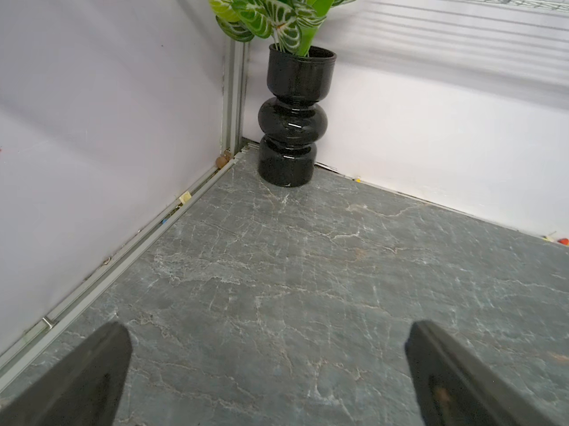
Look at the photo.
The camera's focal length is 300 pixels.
The side offset from the fingertips to the vase near (292, 118) works out to 4.2 cm to the right.
Only counting the approach direction, the vase near (292, 118) is forward of the fingertip plane by 33.1 cm.
